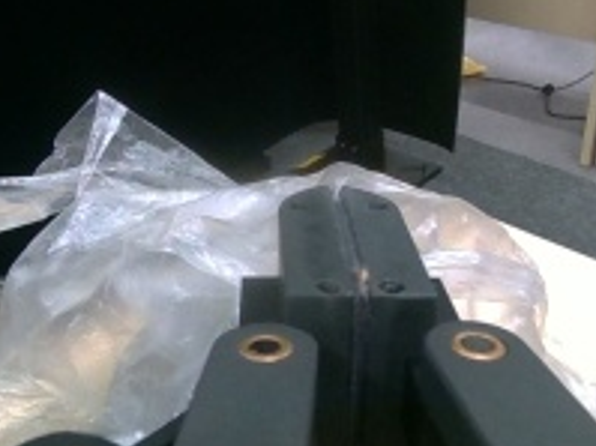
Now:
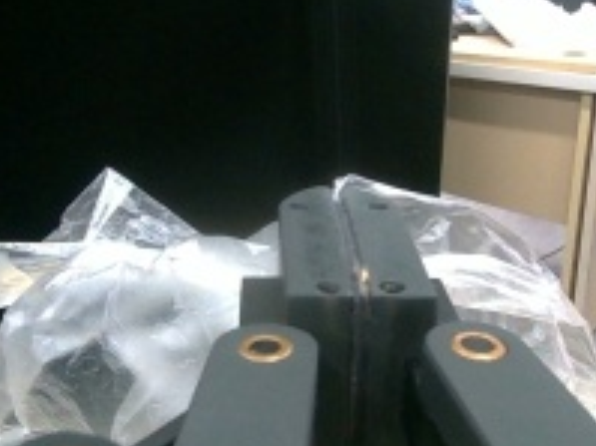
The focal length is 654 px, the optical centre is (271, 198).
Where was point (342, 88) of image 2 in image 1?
out of view
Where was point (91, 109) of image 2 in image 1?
out of view
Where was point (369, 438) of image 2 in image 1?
on the gripper
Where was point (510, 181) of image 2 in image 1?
out of view
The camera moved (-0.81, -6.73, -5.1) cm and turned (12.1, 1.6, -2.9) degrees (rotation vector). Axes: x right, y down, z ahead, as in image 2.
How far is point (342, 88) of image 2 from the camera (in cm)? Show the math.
Same point in image 1: out of view, so can't triangulate
Depth by eye ≈ 145.6 cm
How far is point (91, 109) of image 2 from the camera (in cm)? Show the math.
Same point in image 1: out of view, so can't triangulate
Depth by eye ≈ 120.9 cm
